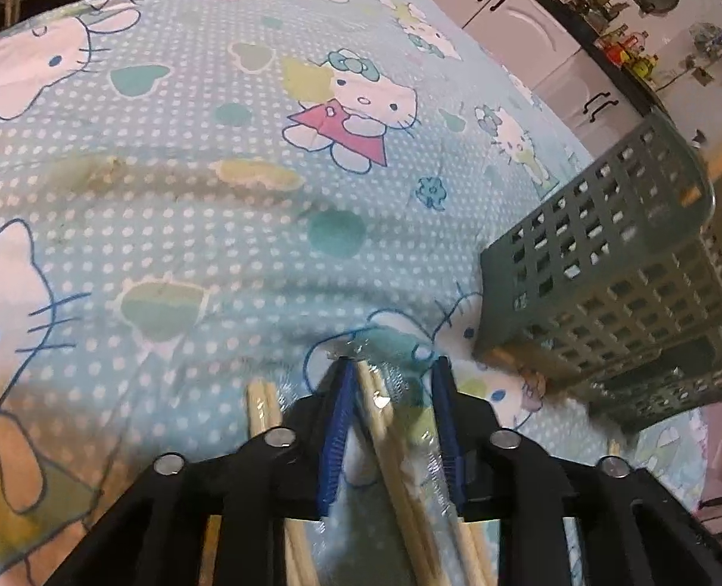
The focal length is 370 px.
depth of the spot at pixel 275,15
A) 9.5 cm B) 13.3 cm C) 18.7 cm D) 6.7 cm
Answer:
C) 18.7 cm
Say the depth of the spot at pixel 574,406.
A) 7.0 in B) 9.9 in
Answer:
A) 7.0 in
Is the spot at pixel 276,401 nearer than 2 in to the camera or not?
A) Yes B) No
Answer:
B) No
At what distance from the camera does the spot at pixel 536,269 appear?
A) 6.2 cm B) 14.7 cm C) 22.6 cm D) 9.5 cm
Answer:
B) 14.7 cm
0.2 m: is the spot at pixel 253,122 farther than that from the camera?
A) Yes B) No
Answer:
B) No
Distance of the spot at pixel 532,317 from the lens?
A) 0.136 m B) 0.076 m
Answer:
A) 0.136 m
